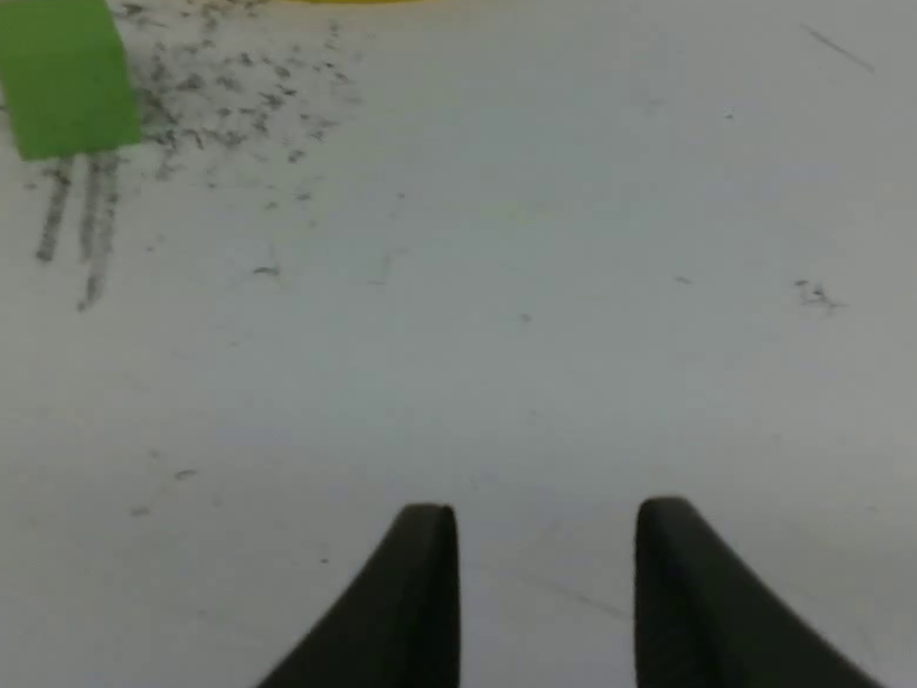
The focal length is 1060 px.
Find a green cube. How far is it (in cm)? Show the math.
Pixel: (53, 37)
Endpoints: (1, 85), (125, 58)
Size in pixels = √((125 - 1)² + (85 - 58)²) = 127 px
True size ≈ 3.5 cm
Distance from the camera = focal length · true size / size in pixels = 1060 · 3.5 / 127 = 29.2 cm
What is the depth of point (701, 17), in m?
0.431
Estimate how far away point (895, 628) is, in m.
0.243
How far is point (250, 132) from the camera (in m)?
0.343
